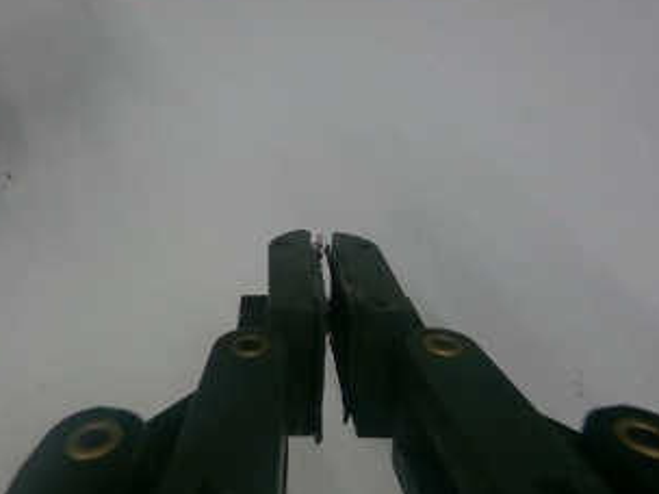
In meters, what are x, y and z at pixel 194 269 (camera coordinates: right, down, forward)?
(-0.050, 0.008, 0.169)

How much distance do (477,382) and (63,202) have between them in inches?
7.20

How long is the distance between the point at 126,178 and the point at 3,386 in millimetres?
91

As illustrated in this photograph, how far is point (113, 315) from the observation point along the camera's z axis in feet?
0.530

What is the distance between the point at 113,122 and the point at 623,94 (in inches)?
8.50

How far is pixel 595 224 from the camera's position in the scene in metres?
0.172

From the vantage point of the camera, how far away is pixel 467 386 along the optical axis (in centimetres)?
6.4

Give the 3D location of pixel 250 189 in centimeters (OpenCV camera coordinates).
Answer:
(-3.2, -2.3, 18.6)

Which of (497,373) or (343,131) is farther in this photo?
(343,131)

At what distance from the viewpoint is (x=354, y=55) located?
22.0 cm

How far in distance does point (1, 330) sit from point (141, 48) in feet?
0.503

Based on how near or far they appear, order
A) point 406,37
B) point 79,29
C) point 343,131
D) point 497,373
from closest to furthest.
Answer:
point 497,373
point 343,131
point 406,37
point 79,29

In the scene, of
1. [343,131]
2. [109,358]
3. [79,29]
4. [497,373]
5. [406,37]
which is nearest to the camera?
[497,373]

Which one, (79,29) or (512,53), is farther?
(79,29)

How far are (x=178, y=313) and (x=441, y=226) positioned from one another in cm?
9.8

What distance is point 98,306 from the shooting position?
0.537ft

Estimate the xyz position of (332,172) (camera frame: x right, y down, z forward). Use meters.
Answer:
(0.001, -0.030, 0.188)

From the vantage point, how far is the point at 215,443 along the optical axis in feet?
0.173

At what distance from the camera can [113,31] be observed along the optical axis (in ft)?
0.789

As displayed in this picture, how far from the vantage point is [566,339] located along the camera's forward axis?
0.153m

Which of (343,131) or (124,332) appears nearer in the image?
(124,332)

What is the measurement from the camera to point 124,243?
0.176 m

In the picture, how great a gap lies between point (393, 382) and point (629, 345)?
10.8cm
